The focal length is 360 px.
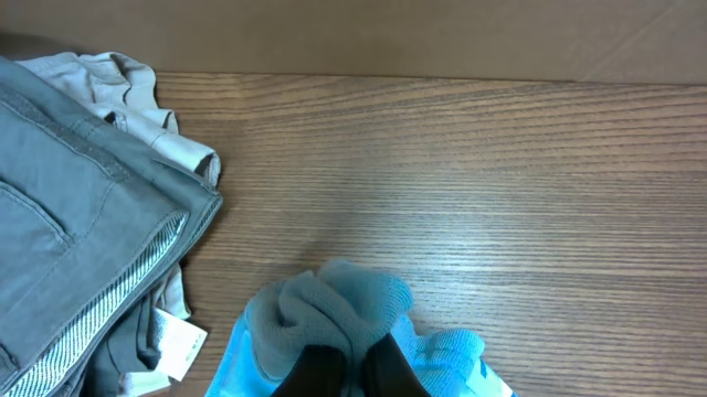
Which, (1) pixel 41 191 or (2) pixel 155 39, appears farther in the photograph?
(2) pixel 155 39

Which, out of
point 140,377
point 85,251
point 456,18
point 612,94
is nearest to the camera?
point 85,251

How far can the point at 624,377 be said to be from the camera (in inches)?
9.96

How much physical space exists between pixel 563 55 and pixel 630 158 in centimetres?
10.2

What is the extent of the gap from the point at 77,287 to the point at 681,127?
448mm

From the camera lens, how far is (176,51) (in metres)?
0.28

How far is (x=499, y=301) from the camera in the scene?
0.27 meters

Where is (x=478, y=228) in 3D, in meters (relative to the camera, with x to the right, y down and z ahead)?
(0.097, 0.023, 0.281)

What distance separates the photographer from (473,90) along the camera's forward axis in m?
0.31

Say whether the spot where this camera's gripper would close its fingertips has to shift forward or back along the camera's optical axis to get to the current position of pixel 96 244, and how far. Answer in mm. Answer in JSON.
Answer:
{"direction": "forward", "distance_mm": 110}

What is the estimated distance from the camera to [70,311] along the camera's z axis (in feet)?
0.64

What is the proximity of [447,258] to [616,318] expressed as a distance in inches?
5.11

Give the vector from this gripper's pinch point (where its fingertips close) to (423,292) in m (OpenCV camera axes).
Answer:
(0.053, 0.037, 0.176)

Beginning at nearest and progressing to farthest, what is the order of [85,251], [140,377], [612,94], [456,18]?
[85,251] → [456,18] → [140,377] → [612,94]

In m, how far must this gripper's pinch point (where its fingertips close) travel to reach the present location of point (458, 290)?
0.20

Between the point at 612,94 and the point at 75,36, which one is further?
the point at 612,94

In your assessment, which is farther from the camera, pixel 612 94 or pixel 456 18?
pixel 612 94

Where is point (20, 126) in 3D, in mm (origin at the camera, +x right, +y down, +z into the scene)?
(-190, -41, 202)

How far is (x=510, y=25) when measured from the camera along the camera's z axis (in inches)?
9.32

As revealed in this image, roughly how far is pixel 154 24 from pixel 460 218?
0.27 m

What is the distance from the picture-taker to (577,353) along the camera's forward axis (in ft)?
0.85

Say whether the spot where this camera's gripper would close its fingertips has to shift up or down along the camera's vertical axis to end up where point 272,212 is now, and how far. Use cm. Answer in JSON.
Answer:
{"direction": "up", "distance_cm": 2.3}

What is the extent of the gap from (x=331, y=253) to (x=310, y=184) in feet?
0.19

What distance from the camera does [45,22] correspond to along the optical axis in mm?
255

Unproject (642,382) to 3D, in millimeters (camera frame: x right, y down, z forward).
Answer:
(204, 130, 252)

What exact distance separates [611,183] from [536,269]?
3.75 inches

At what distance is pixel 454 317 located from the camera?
26.7cm
